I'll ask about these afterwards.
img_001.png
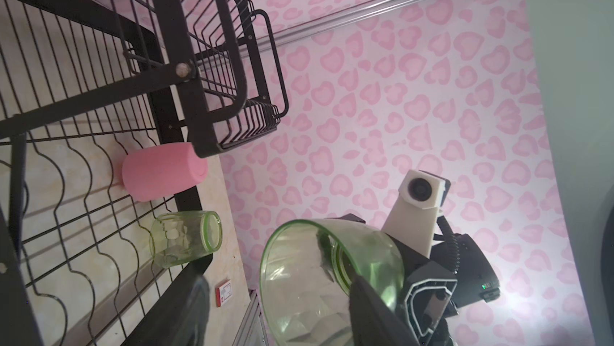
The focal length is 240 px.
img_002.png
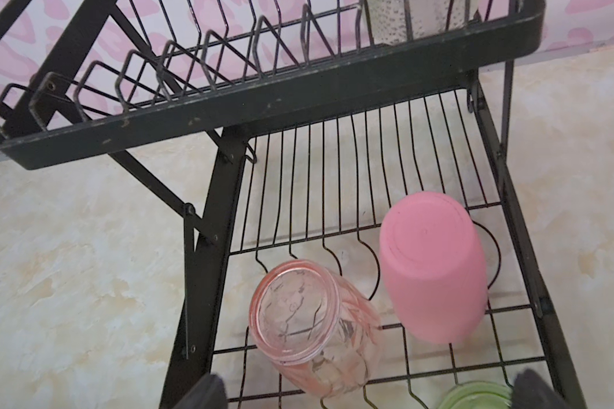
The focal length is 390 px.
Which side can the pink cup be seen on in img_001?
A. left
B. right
A
